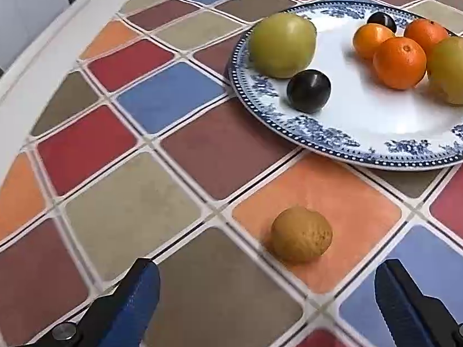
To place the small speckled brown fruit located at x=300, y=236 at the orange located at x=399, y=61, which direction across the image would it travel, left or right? right
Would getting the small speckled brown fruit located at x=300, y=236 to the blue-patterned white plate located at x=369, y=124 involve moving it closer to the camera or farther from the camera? farther
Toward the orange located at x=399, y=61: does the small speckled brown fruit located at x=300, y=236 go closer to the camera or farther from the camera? farther
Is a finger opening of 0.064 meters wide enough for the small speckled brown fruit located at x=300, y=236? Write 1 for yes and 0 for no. 1
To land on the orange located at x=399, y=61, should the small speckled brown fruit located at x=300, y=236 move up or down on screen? up
